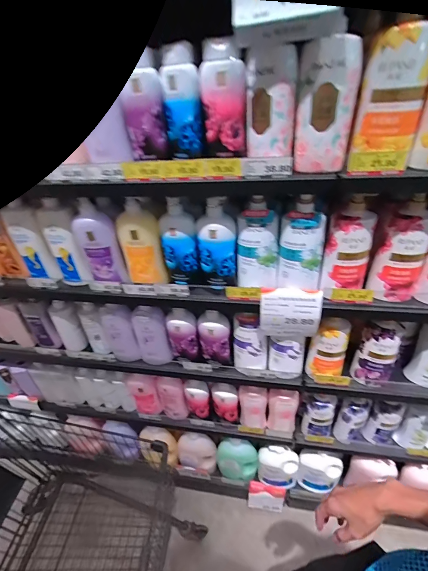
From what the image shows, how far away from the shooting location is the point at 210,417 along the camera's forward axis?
111.5 cm

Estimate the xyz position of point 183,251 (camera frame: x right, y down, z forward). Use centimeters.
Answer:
(-7.6, -8.5, 73.9)

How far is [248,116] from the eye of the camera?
55.1 cm

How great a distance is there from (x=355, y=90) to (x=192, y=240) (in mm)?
423

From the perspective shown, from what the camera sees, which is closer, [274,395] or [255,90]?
[255,90]

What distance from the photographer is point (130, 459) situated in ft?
4.362

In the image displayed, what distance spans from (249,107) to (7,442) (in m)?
1.904

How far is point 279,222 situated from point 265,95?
0.801 ft

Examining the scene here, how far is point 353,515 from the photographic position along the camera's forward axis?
493mm

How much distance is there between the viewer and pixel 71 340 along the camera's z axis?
103.9 cm

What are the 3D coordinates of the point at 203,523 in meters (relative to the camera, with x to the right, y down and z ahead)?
(-0.041, 0.971, 1.206)

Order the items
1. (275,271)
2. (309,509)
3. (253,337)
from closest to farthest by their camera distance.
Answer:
(275,271) → (253,337) → (309,509)

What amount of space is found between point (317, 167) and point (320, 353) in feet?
1.653

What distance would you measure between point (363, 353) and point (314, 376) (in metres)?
0.151

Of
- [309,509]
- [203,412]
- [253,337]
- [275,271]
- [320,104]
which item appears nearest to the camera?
[320,104]

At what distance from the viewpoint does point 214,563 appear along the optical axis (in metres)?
1.134

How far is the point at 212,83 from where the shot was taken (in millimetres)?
510

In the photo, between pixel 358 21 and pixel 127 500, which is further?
pixel 127 500

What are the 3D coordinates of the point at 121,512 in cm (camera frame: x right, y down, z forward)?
(-30.5, 74.6, 97.2)

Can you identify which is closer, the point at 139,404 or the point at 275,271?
the point at 275,271

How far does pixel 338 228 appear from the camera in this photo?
63.4 centimetres

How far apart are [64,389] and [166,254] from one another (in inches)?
33.57

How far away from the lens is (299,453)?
1.155m
